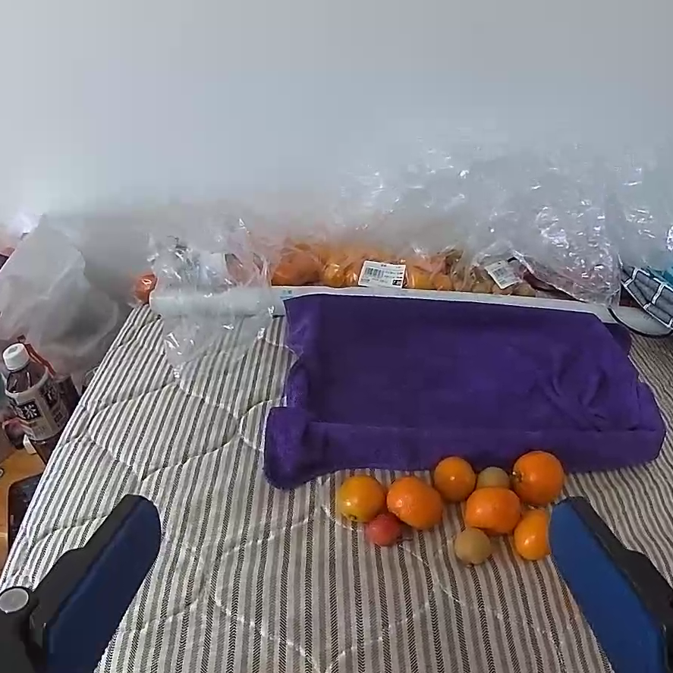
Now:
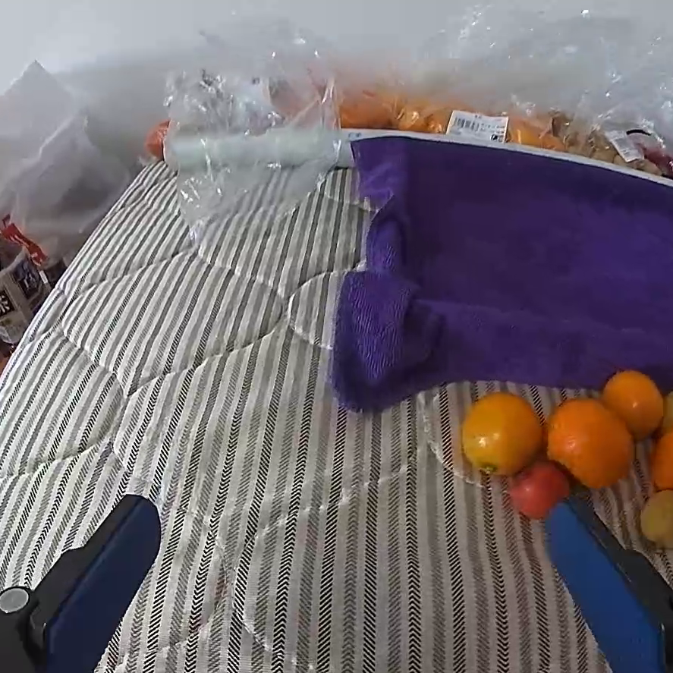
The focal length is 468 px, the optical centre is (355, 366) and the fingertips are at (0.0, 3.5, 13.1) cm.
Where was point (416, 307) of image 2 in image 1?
[311, 428]
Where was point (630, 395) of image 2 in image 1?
[449, 472]
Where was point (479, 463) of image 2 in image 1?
[347, 515]
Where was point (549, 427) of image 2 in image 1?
[388, 494]
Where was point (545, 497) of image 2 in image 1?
[385, 533]
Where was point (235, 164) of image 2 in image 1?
[202, 317]
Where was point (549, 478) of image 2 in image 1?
[388, 522]
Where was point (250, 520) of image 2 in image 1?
[218, 548]
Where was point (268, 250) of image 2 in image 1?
[227, 384]
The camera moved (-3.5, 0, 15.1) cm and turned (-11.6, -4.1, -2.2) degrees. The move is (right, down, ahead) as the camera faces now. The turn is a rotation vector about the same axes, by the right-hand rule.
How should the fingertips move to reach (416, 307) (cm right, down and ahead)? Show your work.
Same point in image 1: (311, 428)
Lens distortion: small
Without the rotation = (311, 428) rotated by (11.6, 4.1, 2.2) degrees = (344, 332)
Disparity in x = 344 - 416 = -72 px
Pixels from centre = 344 - 355 = -11 px
Depth = (focal length * move right - pixels from centre * move ahead) / disparity = (468 * (-3.5) - (-11) * 15.1) / (-72) = (-1638 - (-166.1)) / (-72) = -1471.9 / (-72) = 20.4 cm
Right of the camera = (x - centre x) * depth / focal length = (416 - 355) * 20.4 / 468 = 2.7 cm
Down from the camera = (y - centre y) * depth / focal length = (307 - 366) * 20.4 / 468 = -2.6 cm
From the fingertips = (right, down, depth) - fingertips = (2.7, -2.6, 20.4) - (0.0, 3.5, 13.1) = (2.7, -6.1, 7.3) cm
Between the fingers? no
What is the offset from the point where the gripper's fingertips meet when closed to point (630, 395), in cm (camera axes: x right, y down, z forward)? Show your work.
Same point in image 1: (449, 472)
Lens distortion: too large to triangulate
Depth: about 18.9 cm
Right of the camera: about 12.7 cm
Down from the camera: about 1.4 cm
From the fingertips = (right, down, depth) - fingertips = (12.7, 1.4, 18.9) - (0.0, 3.5, 13.1) = (12.7, -2.1, 5.8) cm
Between the fingers? no
